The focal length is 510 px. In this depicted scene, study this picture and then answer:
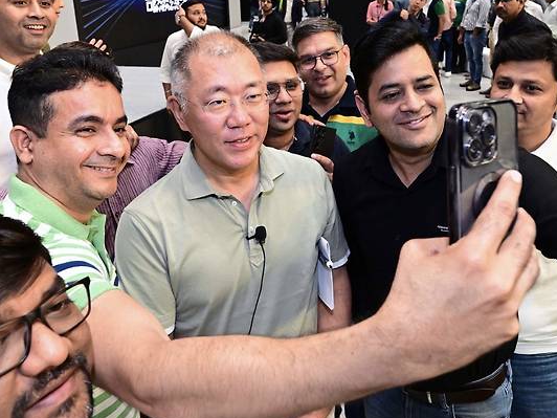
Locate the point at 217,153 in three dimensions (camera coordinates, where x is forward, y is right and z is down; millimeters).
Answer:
(1329, -160, -145)

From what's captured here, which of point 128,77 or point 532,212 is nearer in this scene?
point 532,212

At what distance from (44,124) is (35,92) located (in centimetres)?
9

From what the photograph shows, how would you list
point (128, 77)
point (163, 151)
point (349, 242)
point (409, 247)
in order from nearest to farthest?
point (409, 247), point (349, 242), point (163, 151), point (128, 77)

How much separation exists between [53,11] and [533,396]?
2.29m

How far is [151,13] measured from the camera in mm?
10506

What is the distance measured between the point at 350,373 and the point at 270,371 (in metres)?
0.10

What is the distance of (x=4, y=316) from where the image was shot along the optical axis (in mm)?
728

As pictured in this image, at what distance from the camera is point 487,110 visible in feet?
2.07

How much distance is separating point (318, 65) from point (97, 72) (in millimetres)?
1313

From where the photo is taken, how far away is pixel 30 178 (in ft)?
4.19

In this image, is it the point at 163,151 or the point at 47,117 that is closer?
the point at 47,117

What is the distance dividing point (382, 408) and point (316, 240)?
56cm

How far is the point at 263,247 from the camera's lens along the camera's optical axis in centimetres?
131

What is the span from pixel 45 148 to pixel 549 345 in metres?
1.44

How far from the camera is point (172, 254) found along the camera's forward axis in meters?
1.23

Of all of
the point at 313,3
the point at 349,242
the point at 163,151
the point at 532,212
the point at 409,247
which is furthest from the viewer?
the point at 313,3

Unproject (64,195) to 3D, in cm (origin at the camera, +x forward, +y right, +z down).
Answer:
(127, -53, -3)

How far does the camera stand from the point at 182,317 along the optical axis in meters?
1.31

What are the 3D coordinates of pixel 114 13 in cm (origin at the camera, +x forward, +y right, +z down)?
(929, -300, -359)

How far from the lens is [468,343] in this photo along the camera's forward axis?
52cm

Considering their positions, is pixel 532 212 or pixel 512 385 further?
pixel 512 385

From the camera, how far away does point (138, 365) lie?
0.72 metres
